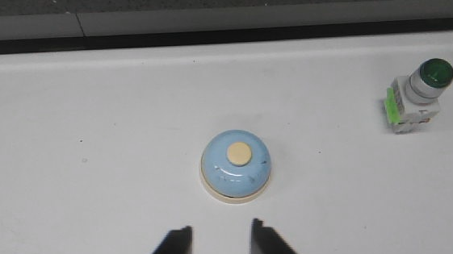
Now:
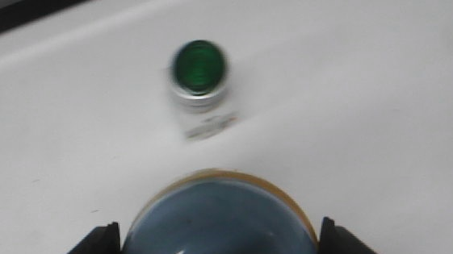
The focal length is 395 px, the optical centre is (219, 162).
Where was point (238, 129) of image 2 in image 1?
[418, 135]
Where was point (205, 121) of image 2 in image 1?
[419, 111]
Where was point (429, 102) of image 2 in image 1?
out of view
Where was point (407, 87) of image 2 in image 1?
out of view
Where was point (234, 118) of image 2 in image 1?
[417, 128]
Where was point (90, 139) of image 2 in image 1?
[322, 111]
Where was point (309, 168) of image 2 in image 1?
out of view
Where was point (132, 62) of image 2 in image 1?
[359, 77]
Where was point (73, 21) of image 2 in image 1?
[329, 44]
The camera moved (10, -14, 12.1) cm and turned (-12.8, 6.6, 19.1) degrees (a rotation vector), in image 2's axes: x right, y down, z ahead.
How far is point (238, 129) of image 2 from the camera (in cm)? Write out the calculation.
Same point in image 1: (418, 135)
Lens distortion: small
Corrected for the turn = (418, 135) rotated by (12.8, -6.6, -19.1) degrees = (340, -10)
Parallax in y = -10 − 129 = -139 px
Pixels from centre = -10 − 162 = -172 px
Depth = (focal length × move down − pixels from centre × move ahead) ÷ parallax = (395 × (-14) − (-172) × 12.1) ÷ (-139) = (-5530 − (-2081.2)) ÷ (-139) = -3448.8 ÷ (-139) = 24.8 cm
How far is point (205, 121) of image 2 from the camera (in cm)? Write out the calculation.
Same point in image 1: (419, 111)
Lens distortion: small
Corrected for the turn = (419, 111) rotated by (12.8, -6.6, -19.1) degrees = (335, -35)
Parallax in y = -35 − 121 = -156 px
Pixels from centre = -35 − 162 = -197 px
Depth = (focal length × move down − pixels from centre × move ahead) ÷ parallax = (395 × (-14) − (-197) × 12.1) ÷ (-156) = (-5530 − (-2383.7)) ÷ (-156) = -3146.3 ÷ (-156) = 20.2 cm
